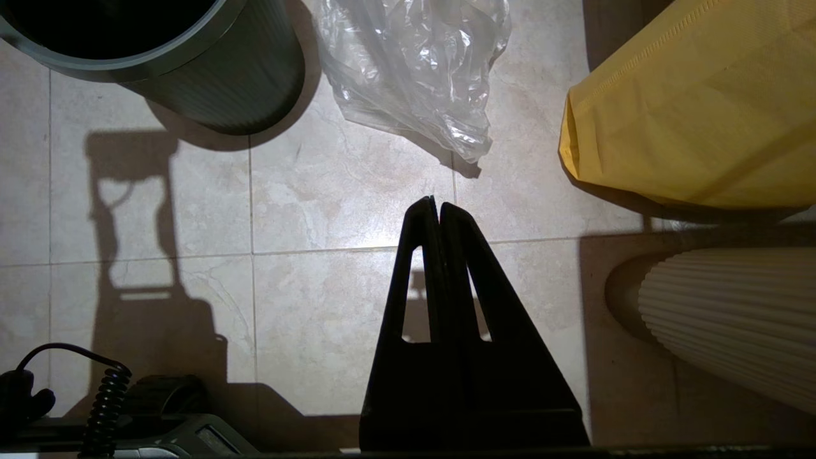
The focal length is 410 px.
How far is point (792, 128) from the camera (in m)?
0.316
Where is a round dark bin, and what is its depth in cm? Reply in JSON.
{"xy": [205, 55], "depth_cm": 37.7}
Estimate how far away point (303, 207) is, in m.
0.610
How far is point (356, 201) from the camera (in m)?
0.609
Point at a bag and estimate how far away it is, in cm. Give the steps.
Position in the image: (409, 51)
Edges: (329, 81), (487, 81)
Span in the image = 487 - 329 = 158 px
Physical span ≈ 21.6 cm
Depth = focal length · physical span / span in the image = 410 · 21.6 / 158 = 56.1 cm
